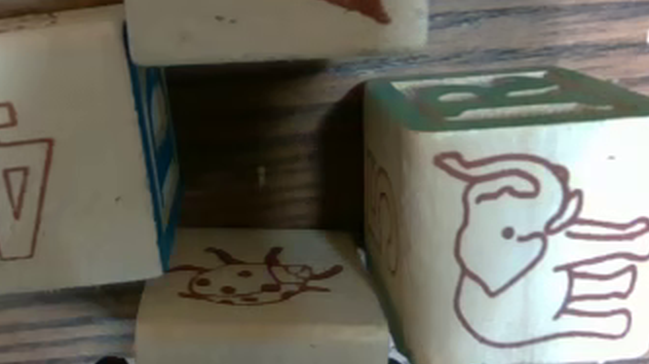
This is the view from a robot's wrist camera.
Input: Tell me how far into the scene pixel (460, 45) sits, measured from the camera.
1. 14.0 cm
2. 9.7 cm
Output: 2.
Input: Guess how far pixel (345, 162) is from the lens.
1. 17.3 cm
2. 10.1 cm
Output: 2.
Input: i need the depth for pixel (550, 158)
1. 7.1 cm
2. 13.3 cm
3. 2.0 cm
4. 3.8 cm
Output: 1.
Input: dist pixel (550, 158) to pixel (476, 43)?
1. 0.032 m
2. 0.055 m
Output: 1.
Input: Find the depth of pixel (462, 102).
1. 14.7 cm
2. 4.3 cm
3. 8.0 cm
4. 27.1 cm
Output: 3.
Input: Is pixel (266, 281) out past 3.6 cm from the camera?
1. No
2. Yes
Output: 2.
